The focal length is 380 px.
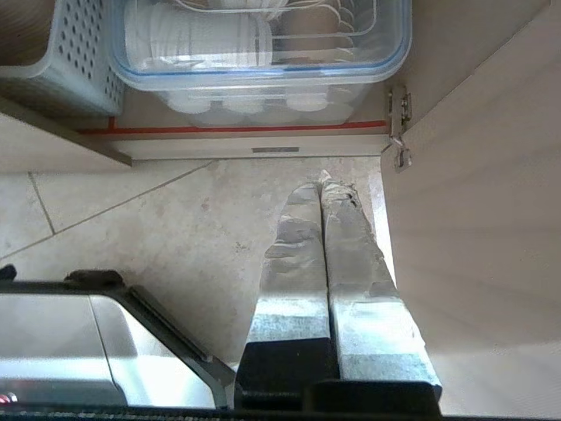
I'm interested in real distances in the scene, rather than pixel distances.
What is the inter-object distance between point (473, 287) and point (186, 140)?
0.448 meters

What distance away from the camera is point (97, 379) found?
0.415 m

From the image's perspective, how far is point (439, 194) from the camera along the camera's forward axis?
374mm

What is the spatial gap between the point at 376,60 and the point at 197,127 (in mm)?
319

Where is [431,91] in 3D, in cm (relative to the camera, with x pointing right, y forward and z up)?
(15.3, 37.8, 12.0)

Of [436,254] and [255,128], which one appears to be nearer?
[436,254]

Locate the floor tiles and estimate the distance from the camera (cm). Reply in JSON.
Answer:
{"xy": [146, 222], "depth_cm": 69.2}

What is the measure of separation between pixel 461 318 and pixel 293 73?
28.7cm

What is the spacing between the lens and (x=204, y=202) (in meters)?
0.692

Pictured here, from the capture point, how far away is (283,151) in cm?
60.8

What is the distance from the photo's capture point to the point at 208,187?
69.4 cm

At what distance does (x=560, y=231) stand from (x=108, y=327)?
423mm

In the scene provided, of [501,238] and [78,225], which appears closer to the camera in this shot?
[501,238]

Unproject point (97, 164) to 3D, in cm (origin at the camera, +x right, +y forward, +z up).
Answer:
(-28.4, 59.0, 7.2)

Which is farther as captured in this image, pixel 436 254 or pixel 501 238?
pixel 436 254

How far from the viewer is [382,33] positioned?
0.381 metres

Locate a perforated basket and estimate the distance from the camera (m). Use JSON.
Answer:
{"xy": [72, 58], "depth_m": 0.454}

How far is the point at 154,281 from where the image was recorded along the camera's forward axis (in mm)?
683

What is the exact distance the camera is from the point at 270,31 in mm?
411
